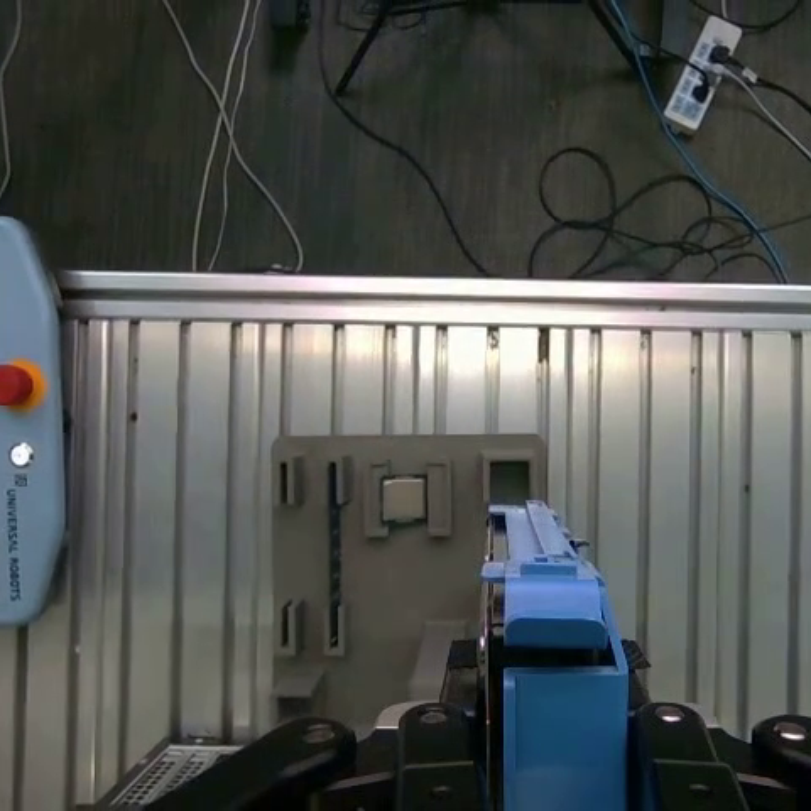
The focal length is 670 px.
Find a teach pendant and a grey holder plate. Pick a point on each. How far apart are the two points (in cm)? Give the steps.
Teach pendant: at (2, 458), depth: about 47.8 cm
Grey holder plate: at (350, 576), depth: about 50.9 cm
Difference across the image: about 26.2 cm
Depth difference = 50.9 - 47.8 = 3.1 cm
Distance = sqrt(difference across the image^2 + depth difference^2) = sqrt(26.2^2 + 3.1^2) = 26.4 cm
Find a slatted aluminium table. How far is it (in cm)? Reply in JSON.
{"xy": [805, 509], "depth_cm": 52.6}
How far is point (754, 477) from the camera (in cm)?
52.7
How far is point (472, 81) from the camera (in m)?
1.370
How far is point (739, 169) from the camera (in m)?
1.380
